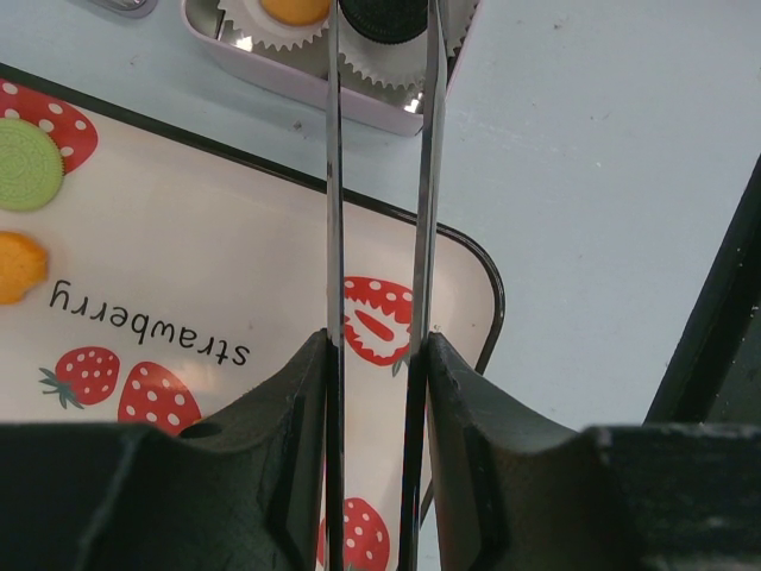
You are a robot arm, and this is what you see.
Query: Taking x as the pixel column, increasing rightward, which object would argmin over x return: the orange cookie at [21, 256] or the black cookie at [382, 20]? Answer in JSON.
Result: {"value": "the orange cookie"}
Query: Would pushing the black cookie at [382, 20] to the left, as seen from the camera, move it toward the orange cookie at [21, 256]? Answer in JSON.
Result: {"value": "yes"}
